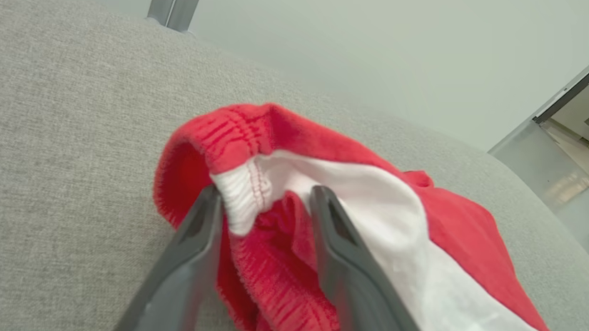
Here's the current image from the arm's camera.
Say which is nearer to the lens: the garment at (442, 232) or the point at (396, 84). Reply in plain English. In the depth comparison of the garment at (442, 232) and the point at (396, 84), the closer one is the garment at (442, 232).
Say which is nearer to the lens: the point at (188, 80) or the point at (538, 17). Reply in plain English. In the depth comparison of the point at (188, 80) and the point at (538, 17), the closer one is the point at (188, 80).
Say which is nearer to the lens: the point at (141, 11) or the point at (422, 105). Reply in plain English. In the depth comparison of the point at (141, 11) and the point at (422, 105), the closer one is the point at (141, 11).
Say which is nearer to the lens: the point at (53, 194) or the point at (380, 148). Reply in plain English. In the depth comparison of the point at (53, 194) and the point at (380, 148), the closer one is the point at (53, 194).
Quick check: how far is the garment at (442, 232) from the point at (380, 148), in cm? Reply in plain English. The actual distance between the garment at (442, 232) and the point at (380, 148) is close to 20.7 centimeters.
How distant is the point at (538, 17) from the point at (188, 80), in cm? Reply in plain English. As the crow flies, the point at (188, 80) to the point at (538, 17) is 85.7 centimeters.
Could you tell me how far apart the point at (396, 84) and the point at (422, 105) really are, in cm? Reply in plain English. The vector from the point at (396, 84) to the point at (422, 105) has a length of 11.7 centimeters.
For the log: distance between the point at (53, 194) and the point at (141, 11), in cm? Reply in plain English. The point at (53, 194) and the point at (141, 11) sit about 54.4 centimeters from each other.
